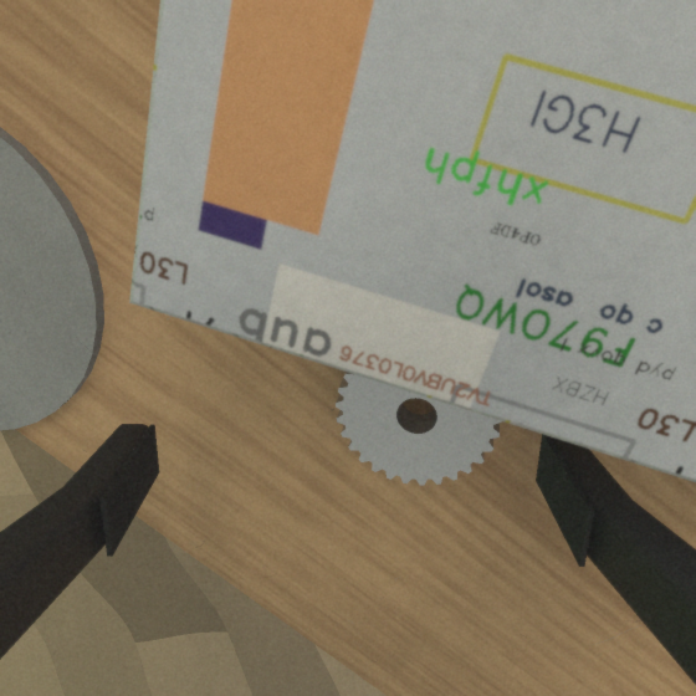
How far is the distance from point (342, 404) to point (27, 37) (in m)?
0.11

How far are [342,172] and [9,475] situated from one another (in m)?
0.18

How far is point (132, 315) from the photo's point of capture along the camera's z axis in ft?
0.54

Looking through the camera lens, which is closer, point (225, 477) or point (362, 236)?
point (362, 236)

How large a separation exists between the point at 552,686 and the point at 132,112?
199 mm

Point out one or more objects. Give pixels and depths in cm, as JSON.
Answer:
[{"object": "gear", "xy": [412, 433], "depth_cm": 15.2}]

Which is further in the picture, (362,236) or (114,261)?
(114,261)

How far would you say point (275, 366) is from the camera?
16.3 cm

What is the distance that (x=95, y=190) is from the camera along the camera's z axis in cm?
15.3

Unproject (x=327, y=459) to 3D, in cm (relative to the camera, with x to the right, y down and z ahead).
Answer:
(-0.6, 3.1, 17.2)

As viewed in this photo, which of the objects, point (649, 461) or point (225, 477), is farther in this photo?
point (225, 477)

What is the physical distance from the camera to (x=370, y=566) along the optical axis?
0.603 feet

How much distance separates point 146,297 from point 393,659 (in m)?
0.17

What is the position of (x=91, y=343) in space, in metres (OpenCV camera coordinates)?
(-0.069, -0.001, 0.166)

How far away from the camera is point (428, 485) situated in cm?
16.9

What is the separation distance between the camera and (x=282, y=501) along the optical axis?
18.1cm

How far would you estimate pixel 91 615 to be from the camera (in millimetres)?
218

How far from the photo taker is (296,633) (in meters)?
0.20
